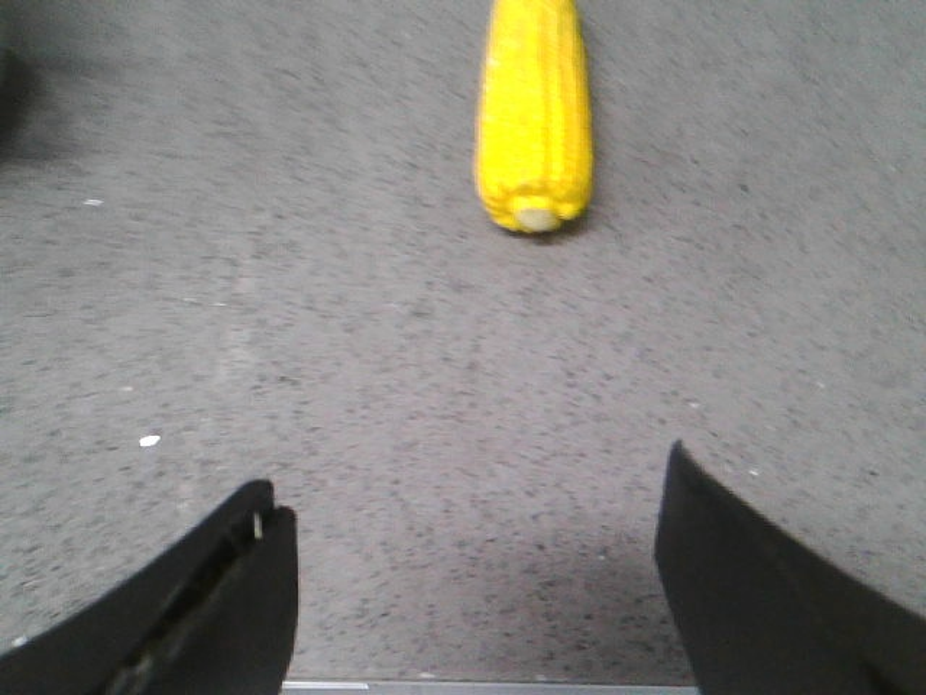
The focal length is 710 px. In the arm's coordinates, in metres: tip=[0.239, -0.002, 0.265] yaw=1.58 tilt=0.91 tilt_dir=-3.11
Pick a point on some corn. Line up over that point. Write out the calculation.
Corn: at (536, 115)
Going straight down, the gripper lands at: (492, 656)
Offset right in the image: about 0.027 m
Offset up in the image: about 0.211 m
Image right, in the arm's axes = (cos(yaw), sin(yaw)) = (cos(1.58), sin(1.58)) = (-0.009, 1.000)
Image up, in the arm's axes = (-sin(yaw), cos(yaw)) = (-1.000, -0.009)
Move = offset right * image right + offset up * image up = 0.027 * (-0.009, 1.000) + 0.211 * (-1.000, -0.009) = (-0.211, 0.025) m
Goal = tip + move = (0.239, -0.002) + (-0.211, 0.025) = (0.028, 0.023) m
Distance to move = sqrt((-0.211)^2 + 0.025^2) = 0.212 m
Lined up to begin with (within 0.02 m)? 0.212 >= 0.02, so no
